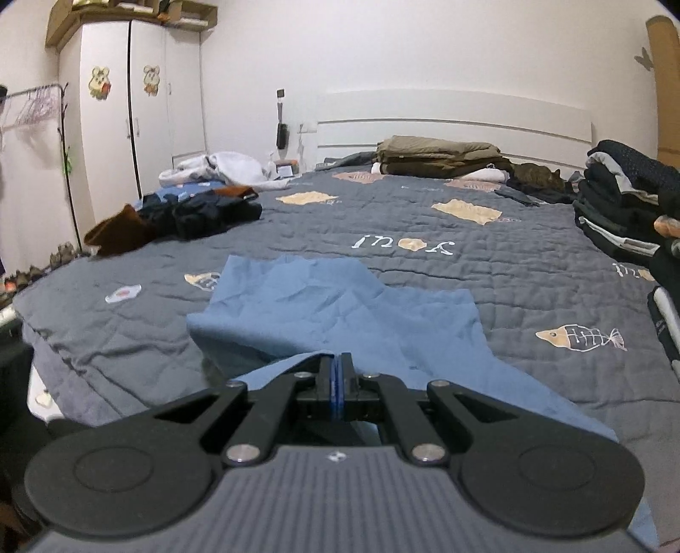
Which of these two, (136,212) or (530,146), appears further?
(530,146)

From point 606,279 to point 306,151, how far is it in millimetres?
2018

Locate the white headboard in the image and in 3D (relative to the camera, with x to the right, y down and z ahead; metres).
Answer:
(455, 123), at (0.669, -0.916, 1.535)

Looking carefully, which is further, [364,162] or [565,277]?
[364,162]

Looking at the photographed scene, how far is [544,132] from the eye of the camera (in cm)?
133.5

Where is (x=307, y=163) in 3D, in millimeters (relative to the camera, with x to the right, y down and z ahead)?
(-207, -856, 2104)

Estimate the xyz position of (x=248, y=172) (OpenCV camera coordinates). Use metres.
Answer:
(-0.391, -0.504, 1.306)

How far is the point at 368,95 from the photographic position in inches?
66.35

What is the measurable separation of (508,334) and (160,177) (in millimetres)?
1415

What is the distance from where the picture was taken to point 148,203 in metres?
0.723

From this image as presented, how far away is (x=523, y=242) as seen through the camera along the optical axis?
602 millimetres

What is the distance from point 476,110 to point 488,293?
1537mm

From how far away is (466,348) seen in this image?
0.311 meters

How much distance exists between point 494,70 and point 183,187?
1747mm

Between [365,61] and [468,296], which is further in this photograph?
[365,61]

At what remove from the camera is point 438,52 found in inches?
55.55

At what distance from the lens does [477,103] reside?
144.1cm

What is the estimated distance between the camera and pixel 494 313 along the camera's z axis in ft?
1.260
